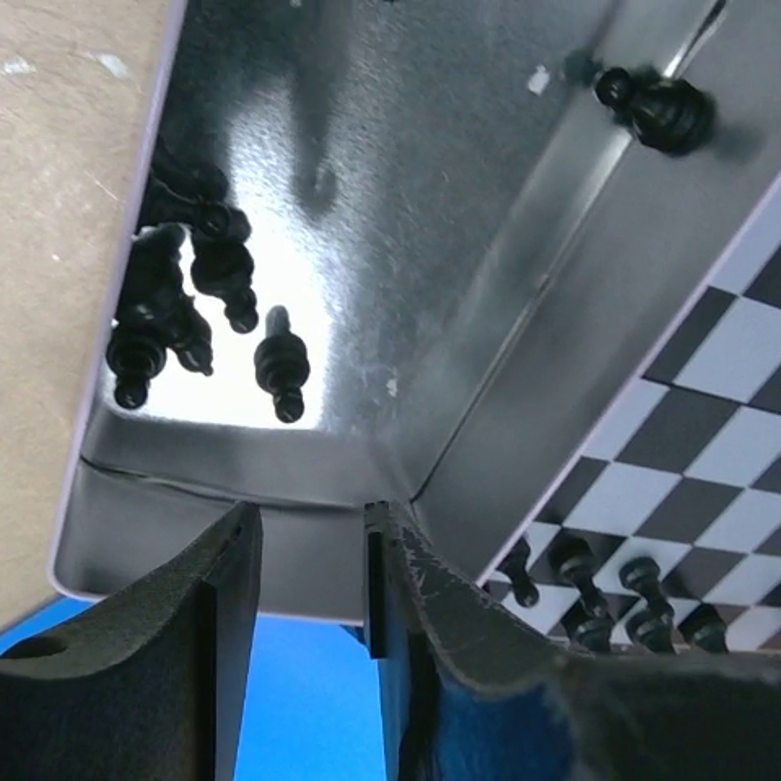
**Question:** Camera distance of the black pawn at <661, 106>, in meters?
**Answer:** 0.156 m

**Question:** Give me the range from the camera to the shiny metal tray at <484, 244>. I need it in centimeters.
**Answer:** 18.5 cm

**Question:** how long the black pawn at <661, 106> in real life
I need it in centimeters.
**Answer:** 2.8 cm

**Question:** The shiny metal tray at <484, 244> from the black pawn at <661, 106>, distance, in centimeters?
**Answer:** 5.2 cm

